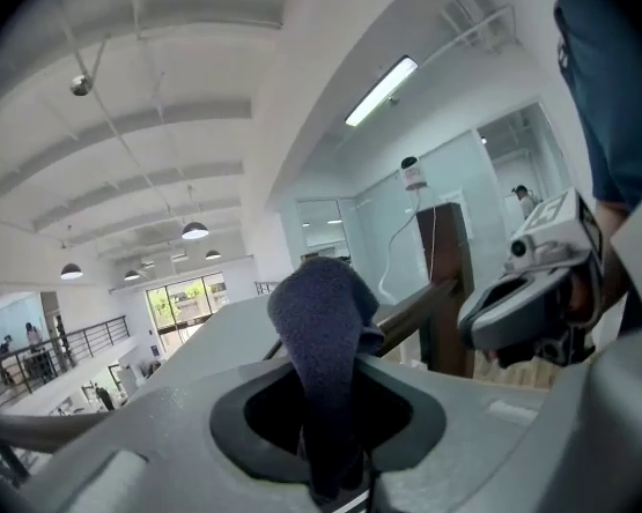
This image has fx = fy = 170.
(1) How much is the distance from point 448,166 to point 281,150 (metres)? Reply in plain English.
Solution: 2.16m or so.
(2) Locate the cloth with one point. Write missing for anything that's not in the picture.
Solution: 322,317
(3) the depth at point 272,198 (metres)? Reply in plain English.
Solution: 2.24m from the camera.
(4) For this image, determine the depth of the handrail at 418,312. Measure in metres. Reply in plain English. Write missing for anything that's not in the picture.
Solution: The depth is 0.39m.
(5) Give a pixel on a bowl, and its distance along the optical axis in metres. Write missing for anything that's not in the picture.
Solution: missing
